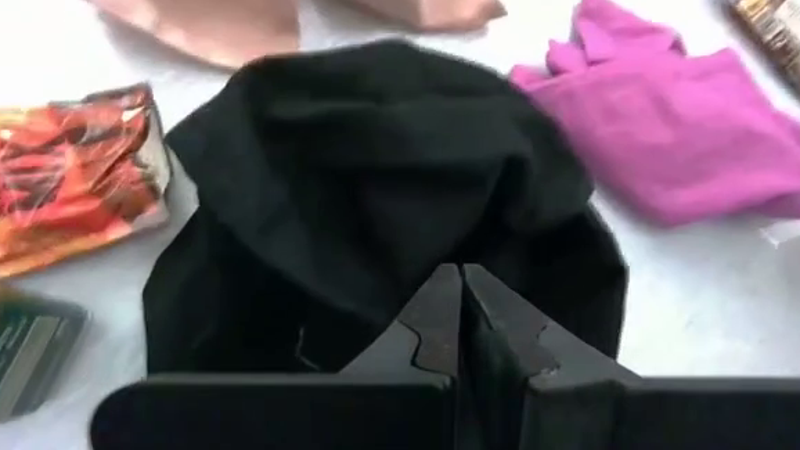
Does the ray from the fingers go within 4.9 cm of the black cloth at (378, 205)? yes
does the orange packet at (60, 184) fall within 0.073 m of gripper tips no
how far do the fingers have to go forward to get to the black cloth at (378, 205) 5 cm
